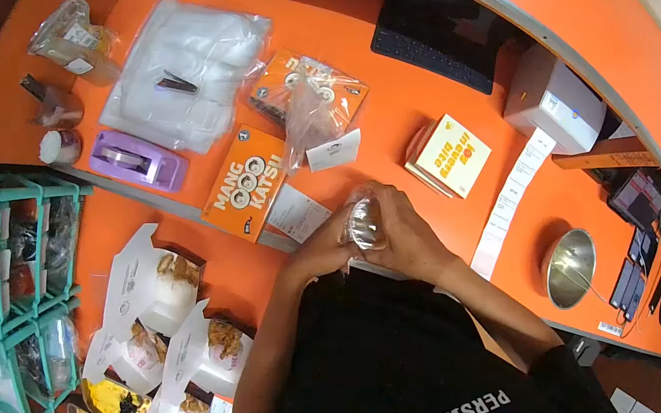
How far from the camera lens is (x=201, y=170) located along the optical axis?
532 millimetres

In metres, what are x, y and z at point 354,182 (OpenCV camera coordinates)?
(0.045, -0.045, 0.570)

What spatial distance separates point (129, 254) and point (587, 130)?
948mm

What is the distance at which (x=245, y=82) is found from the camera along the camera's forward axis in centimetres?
53.7

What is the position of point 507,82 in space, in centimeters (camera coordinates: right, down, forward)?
(40.5, -30.9, 58.8)

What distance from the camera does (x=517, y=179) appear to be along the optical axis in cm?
56.4

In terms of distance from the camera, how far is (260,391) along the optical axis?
359 mm

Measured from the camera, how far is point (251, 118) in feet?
1.742

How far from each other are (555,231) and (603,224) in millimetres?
203

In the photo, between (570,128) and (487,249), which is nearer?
(570,128)

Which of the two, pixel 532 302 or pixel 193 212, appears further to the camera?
pixel 532 302

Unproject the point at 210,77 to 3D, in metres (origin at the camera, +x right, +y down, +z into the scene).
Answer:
(-0.223, -0.247, 0.503)

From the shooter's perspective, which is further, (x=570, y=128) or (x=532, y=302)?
(x=532, y=302)

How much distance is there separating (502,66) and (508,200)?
322 millimetres

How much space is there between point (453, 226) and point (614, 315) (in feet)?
2.542

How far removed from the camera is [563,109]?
0.439 meters

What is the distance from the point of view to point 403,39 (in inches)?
22.35

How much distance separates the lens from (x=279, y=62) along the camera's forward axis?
1.604 ft

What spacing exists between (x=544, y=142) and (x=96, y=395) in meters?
1.359

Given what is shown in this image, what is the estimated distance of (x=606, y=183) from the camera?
591mm

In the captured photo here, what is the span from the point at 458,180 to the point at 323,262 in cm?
26.8
